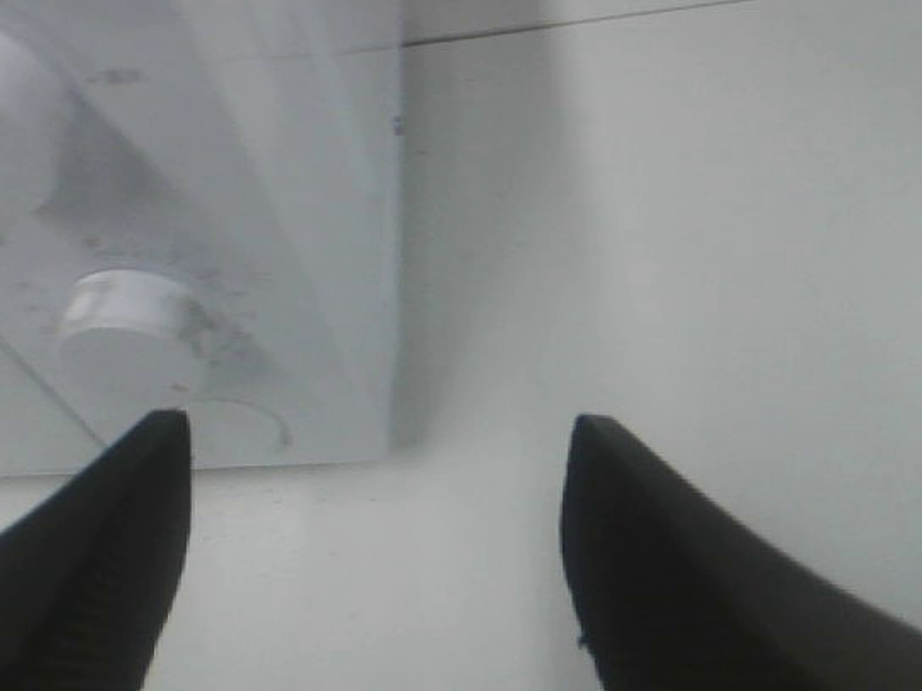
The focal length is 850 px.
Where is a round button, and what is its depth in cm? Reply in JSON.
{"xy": [136, 331], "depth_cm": 18.9}
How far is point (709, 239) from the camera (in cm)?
32.0
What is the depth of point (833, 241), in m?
0.310
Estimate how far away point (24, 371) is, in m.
0.232
